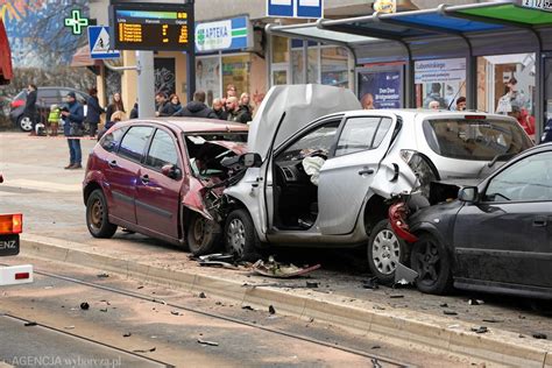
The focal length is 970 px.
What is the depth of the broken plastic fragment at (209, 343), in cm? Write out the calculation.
Opposite edges: (197, 340), (218, 345)
Physical span ~ 17.0 cm
Span in pixels = sqrt((218 - 197)**2 + (345 - 340)**2) = 22 px
Depth = focal length * physical span / span in pixels = 970 * 17.0 / 22 = 749.5 cm
